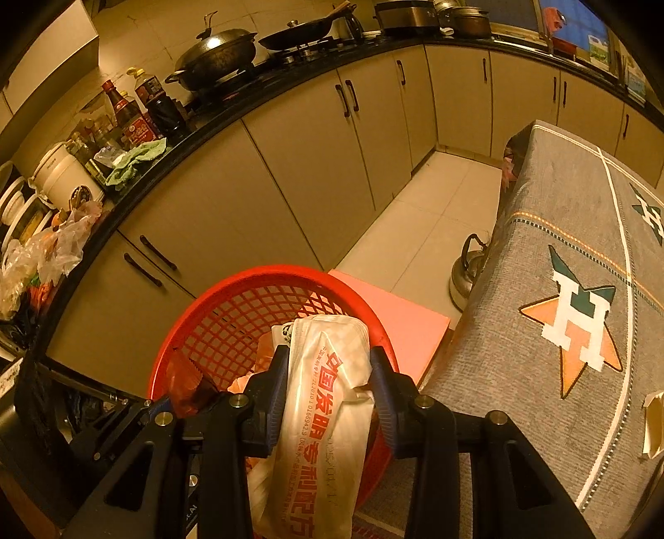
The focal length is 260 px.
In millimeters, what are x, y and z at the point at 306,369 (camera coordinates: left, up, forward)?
(8, -33, 96)

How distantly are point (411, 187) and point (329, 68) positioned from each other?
819 mm

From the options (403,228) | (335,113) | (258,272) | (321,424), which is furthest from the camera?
(403,228)

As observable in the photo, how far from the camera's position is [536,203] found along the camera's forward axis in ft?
0.525

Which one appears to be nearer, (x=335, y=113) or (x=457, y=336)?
(x=457, y=336)

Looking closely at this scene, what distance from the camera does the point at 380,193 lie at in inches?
43.58

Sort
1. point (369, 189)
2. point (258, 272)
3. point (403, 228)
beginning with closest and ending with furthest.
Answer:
point (258, 272), point (369, 189), point (403, 228)

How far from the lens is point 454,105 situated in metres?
1.014

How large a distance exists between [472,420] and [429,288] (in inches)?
37.05

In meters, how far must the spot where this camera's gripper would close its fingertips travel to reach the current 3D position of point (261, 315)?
0.123

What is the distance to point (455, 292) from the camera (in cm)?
84.5

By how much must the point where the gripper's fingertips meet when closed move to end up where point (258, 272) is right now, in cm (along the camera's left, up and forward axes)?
(5.7, 4.8, 7.2)

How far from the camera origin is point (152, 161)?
43.2 cm

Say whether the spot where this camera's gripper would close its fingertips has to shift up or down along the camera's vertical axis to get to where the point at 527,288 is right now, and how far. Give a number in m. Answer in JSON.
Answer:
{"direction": "up", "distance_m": 0.035}

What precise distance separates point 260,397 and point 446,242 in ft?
3.635

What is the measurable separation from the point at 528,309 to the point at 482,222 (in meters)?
1.117

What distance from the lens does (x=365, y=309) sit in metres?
0.152

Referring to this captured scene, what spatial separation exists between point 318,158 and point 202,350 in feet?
2.338

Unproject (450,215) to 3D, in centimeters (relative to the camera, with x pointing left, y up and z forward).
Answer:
(-59.0, 33.8, 108.4)

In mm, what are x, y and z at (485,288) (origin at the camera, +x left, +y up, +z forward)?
(-105, -2, 145)

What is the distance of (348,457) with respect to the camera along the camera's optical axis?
0.086m

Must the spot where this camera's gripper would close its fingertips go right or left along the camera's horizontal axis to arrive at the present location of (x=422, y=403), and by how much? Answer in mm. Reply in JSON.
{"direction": "right", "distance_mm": 31}

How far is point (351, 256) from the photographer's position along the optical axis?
3.672ft

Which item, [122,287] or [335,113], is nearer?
[122,287]

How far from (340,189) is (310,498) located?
0.935 m

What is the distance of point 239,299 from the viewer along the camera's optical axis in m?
0.223

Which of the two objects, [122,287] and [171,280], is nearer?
[122,287]
